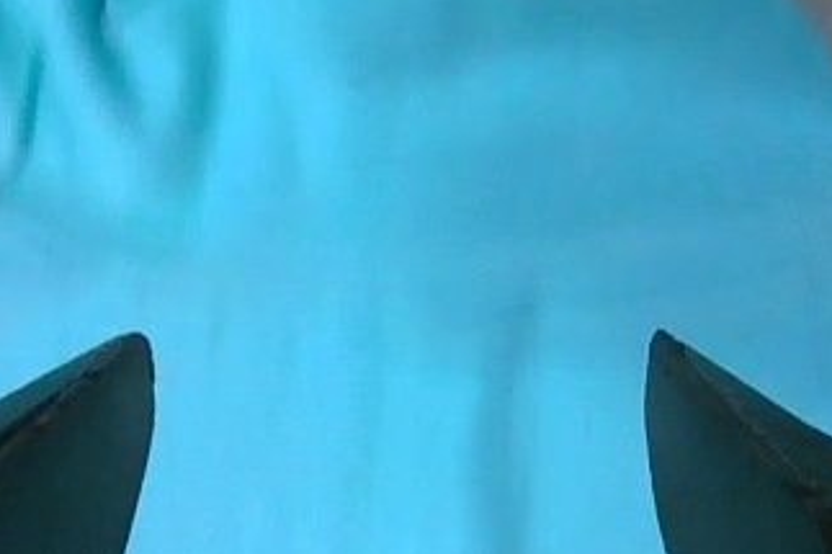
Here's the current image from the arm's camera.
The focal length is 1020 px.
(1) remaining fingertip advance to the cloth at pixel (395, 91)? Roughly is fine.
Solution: About 8 centimeters along the axis.
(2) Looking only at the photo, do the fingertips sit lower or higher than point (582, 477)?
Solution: The fingertips are higher in the photo.
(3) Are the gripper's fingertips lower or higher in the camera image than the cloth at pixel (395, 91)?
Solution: The gripper's fingertips are lower in the camera image.
